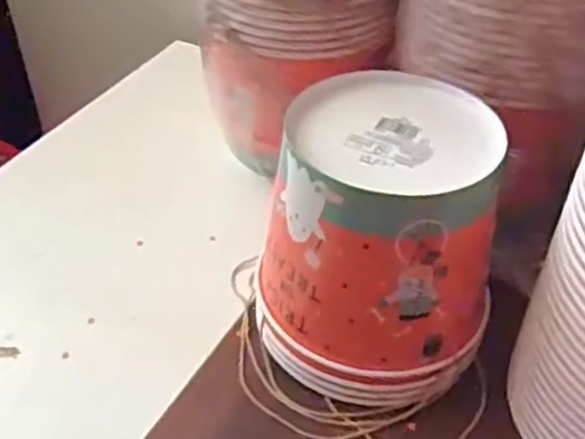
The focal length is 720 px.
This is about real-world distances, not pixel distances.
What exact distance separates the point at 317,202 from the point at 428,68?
0.164 m

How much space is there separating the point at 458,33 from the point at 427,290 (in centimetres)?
17.7

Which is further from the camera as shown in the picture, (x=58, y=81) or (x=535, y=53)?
(x=58, y=81)

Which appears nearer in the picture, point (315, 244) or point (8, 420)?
point (315, 244)

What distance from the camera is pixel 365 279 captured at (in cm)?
41.7

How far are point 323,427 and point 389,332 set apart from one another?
7.9 cm

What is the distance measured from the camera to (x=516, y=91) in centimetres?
50.0

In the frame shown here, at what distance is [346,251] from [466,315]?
0.337 feet

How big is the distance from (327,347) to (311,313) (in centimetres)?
2.7

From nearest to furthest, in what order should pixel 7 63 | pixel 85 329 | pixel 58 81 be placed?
pixel 85 329
pixel 58 81
pixel 7 63

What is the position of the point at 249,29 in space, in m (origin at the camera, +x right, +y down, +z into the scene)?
(-0.033, -0.146, 0.557)

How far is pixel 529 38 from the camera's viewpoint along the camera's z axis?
0.475 m

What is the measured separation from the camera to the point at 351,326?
0.441m

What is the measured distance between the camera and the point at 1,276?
0.557 m

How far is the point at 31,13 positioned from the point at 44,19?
2.0 cm

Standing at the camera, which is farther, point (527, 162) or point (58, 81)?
point (58, 81)

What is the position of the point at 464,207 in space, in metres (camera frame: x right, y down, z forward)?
(0.097, -0.007, 0.406)

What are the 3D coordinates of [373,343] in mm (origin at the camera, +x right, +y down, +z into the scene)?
(50, 76, 444)

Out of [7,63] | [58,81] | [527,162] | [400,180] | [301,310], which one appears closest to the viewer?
[400,180]

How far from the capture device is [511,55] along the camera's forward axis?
1.585 feet

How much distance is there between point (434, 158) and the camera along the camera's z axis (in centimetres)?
42.5

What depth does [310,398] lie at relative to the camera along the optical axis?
47.9cm

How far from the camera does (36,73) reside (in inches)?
45.44
